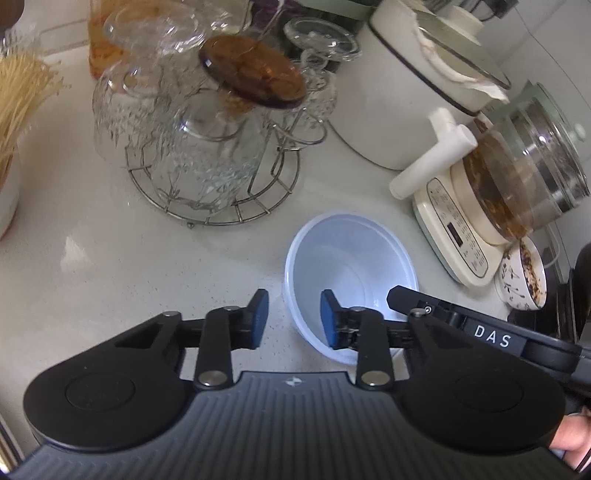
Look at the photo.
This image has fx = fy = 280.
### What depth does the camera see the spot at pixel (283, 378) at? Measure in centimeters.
6.0 cm

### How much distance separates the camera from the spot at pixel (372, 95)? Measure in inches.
10.1 in

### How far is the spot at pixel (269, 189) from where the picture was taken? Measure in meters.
0.252 m

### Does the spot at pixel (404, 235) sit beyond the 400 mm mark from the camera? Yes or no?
no

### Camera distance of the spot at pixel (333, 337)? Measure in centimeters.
10.9 cm

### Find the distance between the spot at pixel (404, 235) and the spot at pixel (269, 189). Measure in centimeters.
16.4 cm

